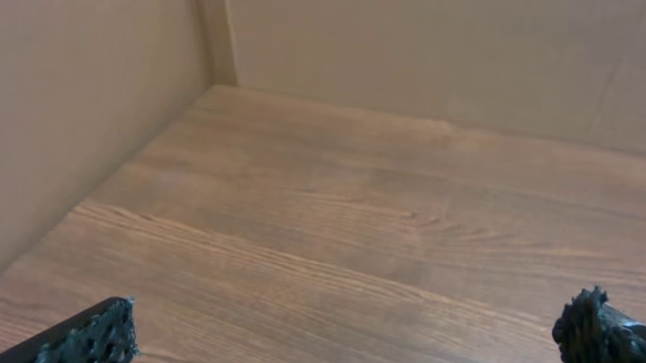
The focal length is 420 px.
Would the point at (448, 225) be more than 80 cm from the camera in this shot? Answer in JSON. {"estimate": false}
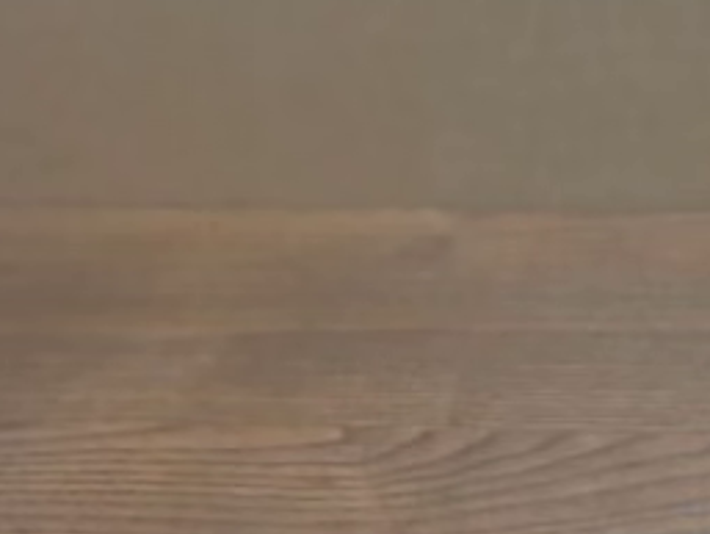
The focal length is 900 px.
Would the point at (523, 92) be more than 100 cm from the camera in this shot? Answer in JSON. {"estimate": false}
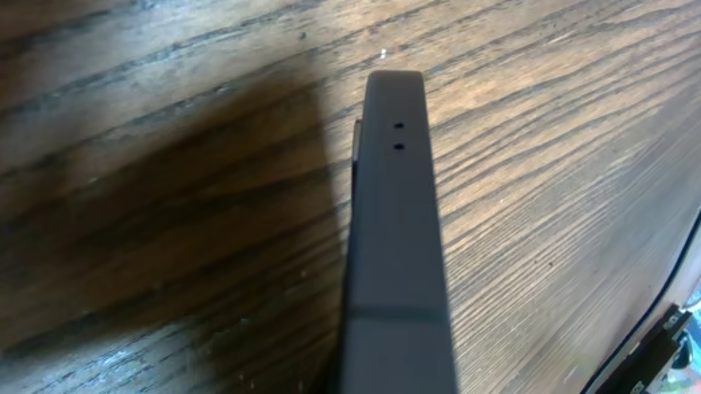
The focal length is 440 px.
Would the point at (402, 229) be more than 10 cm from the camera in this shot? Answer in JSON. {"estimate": false}
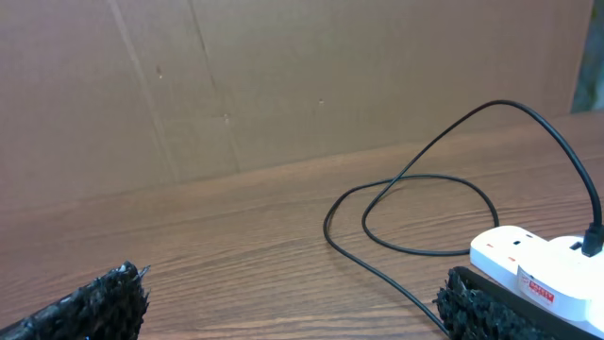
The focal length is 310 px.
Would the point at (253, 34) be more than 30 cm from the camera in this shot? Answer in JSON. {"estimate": true}
